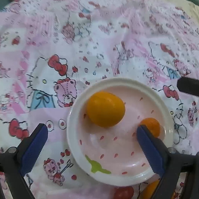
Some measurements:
How much is the width of the large orange at [105, 109]?
[a] 3.0 centimeters
[b] 6.3 centimeters
[b] 6.3 centimeters
Tell me how far into the scene the small orange at [151, 126] sits, measured from the camera.
[a] 82.5 centimeters
[b] 18.1 centimeters
[c] 175.9 centimeters
[d] 38.7 centimeters
[b] 18.1 centimeters
How far would I have to move to get from the small orange at [151, 126] to the large orange at [105, 109] in a straight line?
[a] 13.2 centimeters
[b] 8.9 centimeters
[b] 8.9 centimeters
